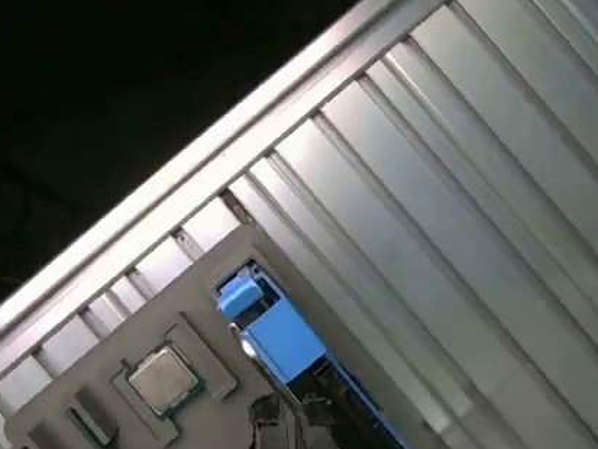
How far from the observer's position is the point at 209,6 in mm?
1181

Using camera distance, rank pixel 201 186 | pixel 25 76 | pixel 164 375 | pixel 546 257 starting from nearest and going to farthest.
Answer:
1. pixel 164 375
2. pixel 201 186
3. pixel 546 257
4. pixel 25 76

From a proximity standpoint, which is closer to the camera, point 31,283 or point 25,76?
point 31,283

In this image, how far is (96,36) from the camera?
1.149 metres

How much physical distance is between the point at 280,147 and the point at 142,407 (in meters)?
0.185

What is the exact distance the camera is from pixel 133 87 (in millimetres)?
1160

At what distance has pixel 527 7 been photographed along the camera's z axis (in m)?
0.394

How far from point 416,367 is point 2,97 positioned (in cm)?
107.6

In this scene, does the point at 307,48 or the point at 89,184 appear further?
the point at 89,184

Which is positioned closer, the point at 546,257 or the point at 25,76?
the point at 546,257

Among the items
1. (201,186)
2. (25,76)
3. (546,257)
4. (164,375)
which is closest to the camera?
(164,375)

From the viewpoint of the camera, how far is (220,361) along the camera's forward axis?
0.353 meters

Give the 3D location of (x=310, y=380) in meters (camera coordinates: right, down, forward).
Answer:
(0.004, 0.059, 0.219)

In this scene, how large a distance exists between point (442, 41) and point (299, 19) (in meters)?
0.883

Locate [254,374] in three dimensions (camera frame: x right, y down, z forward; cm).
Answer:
(-2.9, 9.4, 36.0)

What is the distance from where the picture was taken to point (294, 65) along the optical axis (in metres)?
0.375

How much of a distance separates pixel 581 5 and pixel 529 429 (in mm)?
284

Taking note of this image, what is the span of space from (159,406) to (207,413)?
0.102ft

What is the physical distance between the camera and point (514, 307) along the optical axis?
0.389 meters

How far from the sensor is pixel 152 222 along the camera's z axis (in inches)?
14.33

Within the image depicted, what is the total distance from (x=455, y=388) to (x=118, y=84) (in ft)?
3.252

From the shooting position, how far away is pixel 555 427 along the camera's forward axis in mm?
391

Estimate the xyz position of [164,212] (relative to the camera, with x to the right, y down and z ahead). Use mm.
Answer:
(-87, -8, 365)
